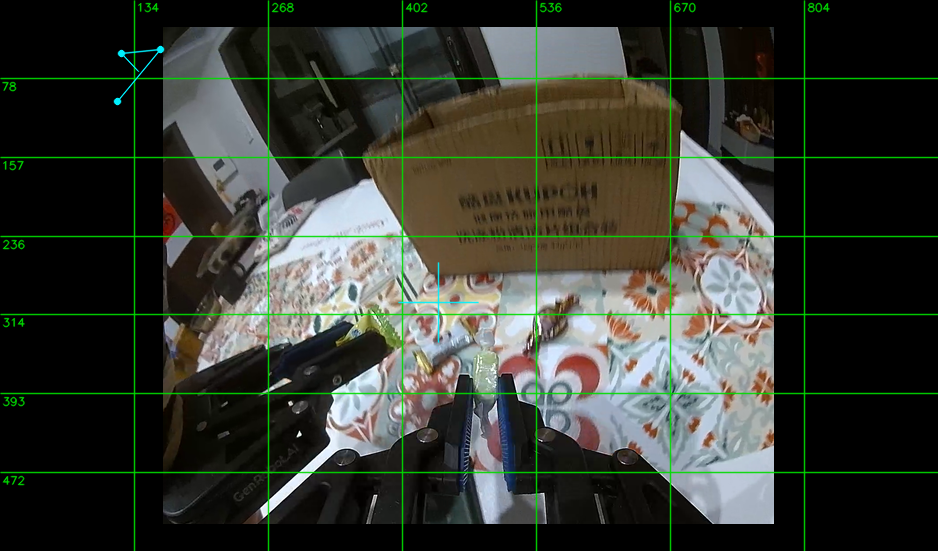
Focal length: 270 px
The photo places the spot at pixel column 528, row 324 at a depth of 21.8 centimeters.
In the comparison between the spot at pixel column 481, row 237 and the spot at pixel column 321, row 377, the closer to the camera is the spot at pixel column 321, row 377.
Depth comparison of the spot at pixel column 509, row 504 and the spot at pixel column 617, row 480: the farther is the spot at pixel column 509, row 504.
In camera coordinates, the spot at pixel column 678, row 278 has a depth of 19.3 centimeters.
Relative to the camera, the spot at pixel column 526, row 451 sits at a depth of 6.4 centimeters.
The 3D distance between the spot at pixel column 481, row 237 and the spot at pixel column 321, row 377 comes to 17.1 centimeters.
